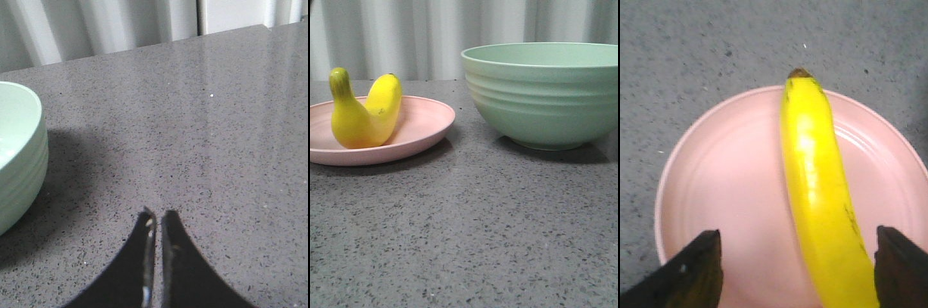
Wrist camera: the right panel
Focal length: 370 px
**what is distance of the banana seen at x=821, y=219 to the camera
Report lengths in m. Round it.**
0.22 m

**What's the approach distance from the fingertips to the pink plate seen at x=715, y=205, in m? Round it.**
0.13 m

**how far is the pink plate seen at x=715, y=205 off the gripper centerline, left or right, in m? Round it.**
left 0.06 m

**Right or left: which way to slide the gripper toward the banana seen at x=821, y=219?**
right

